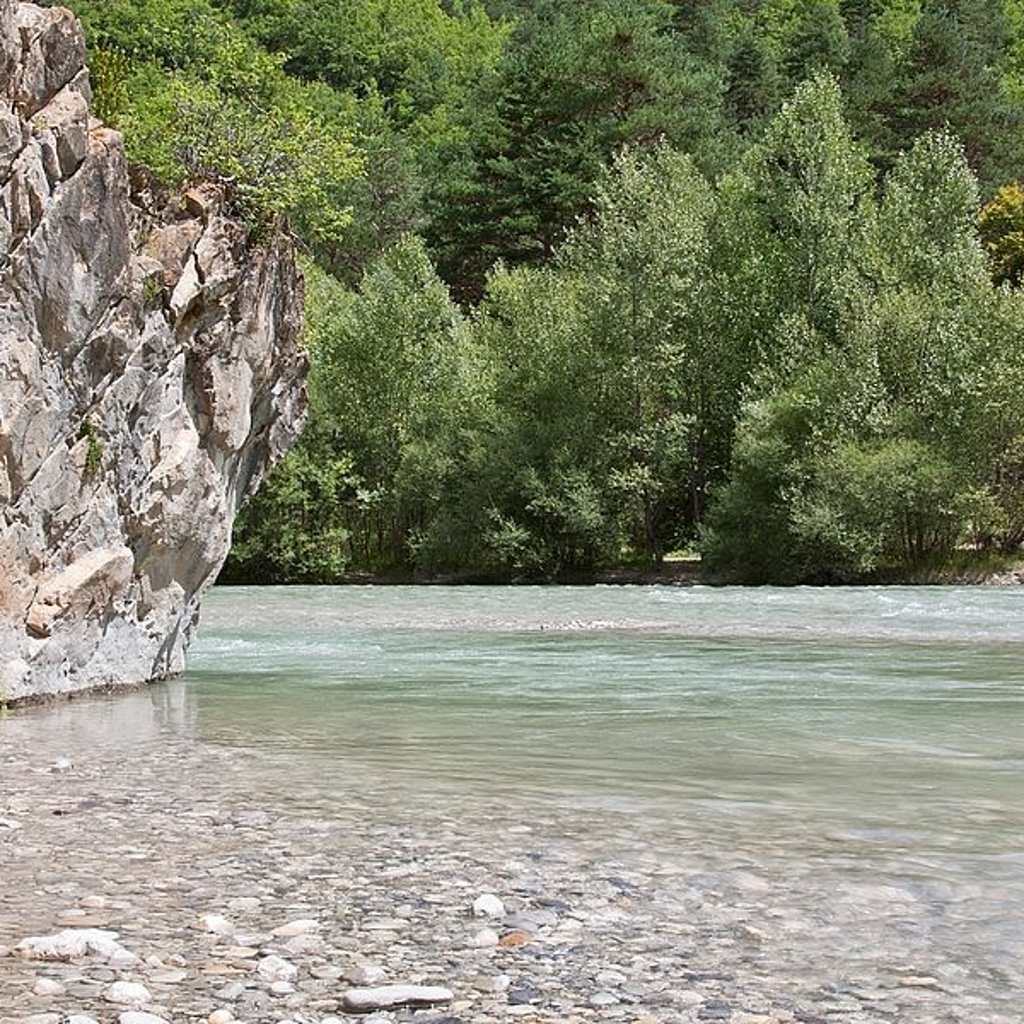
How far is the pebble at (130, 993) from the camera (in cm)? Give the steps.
Opposite edges: (104, 992), (151, 999)
Actual size ≈ 16.1 cm
Size in pixels = sqrt((151 - 104)^2 + (999 - 992)^2) = 48 px
Focal length ≈ 1520 px
Distance = focal length * actual size / size in pixels = 1520 * 16.1 / 48 = 509.8 cm
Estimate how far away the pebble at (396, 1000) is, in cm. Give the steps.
Opposite edges: (340, 1002), (452, 992)
Actual size ≈ 38.1 cm
Size in pixels = sqrt((452 - 340)^2 + (1002 - 992)^2) = 112 px
Distance = focal length * actual size / size in pixels = 1520 * 38.1 / 112 = 517.1 cm
